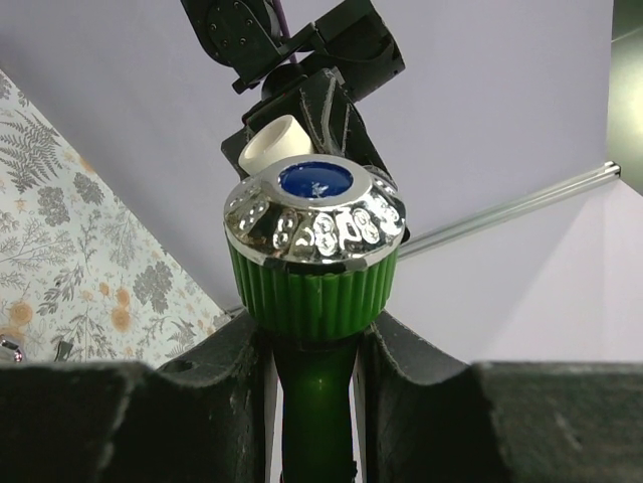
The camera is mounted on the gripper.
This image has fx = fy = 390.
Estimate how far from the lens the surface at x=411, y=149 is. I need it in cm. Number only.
78.9
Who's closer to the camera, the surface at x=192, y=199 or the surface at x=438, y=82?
surface at x=438, y=82
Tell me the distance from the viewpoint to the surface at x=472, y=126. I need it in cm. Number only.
76.9
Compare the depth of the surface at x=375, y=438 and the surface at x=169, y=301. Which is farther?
surface at x=169, y=301
